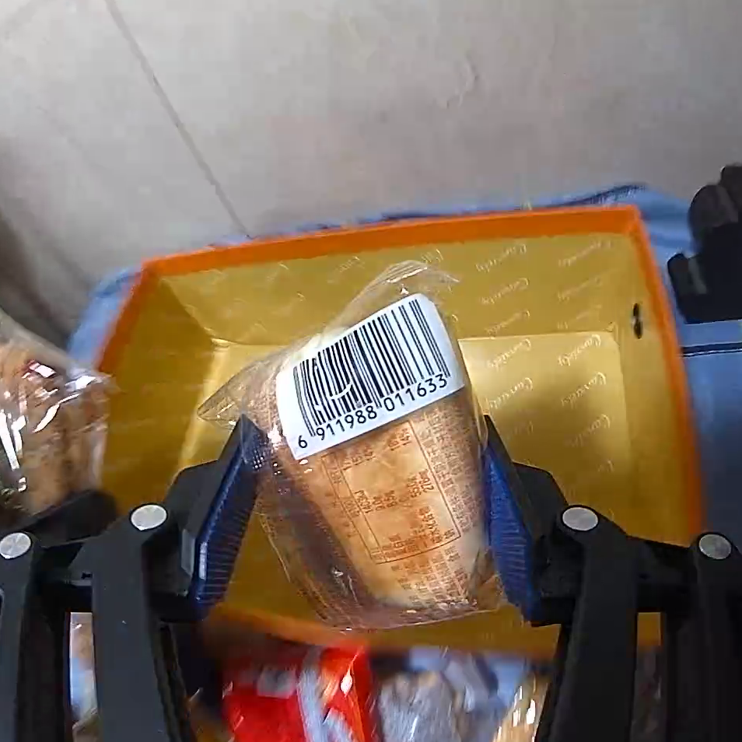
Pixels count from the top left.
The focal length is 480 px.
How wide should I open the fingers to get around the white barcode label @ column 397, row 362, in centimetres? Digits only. 2.3
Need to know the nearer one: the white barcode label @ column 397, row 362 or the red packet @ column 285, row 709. white barcode label
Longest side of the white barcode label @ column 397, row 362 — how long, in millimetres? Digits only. 43
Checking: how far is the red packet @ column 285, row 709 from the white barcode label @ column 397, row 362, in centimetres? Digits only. 20.5
